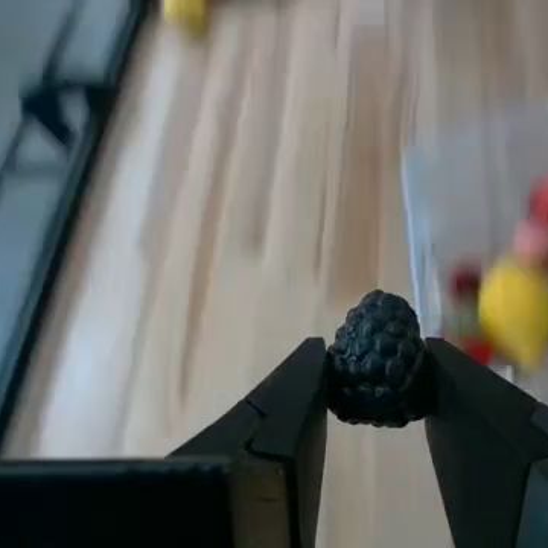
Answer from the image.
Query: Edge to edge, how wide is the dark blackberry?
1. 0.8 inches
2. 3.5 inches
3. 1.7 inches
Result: 1
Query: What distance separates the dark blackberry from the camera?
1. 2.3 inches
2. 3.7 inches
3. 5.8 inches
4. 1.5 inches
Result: 2
